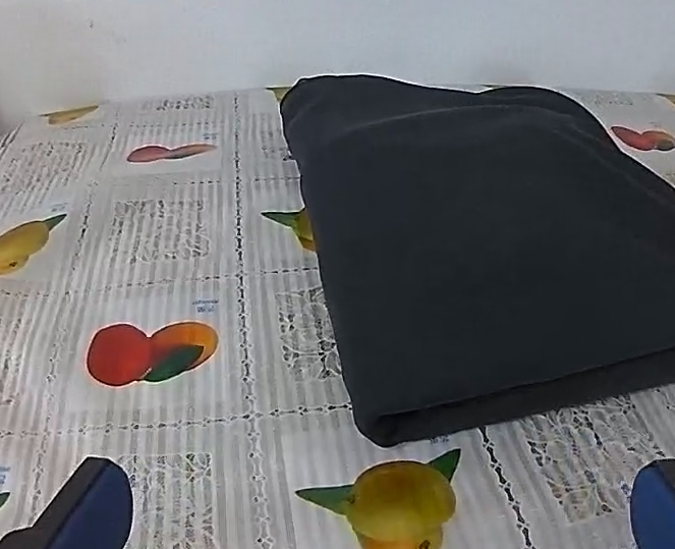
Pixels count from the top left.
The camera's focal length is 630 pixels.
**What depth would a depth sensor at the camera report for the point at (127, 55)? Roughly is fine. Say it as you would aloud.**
sixty-three centimetres

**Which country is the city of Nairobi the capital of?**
Kenya

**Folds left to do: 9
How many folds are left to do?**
9 folds

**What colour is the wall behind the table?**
The wall is white.

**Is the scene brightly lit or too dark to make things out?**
The scene is brightly lit, and things are easy to make out.

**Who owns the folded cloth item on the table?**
The photo can't tell us that.

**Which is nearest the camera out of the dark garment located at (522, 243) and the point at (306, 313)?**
the dark garment located at (522, 243)

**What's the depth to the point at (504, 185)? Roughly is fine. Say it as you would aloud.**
thirty-eight centimetres

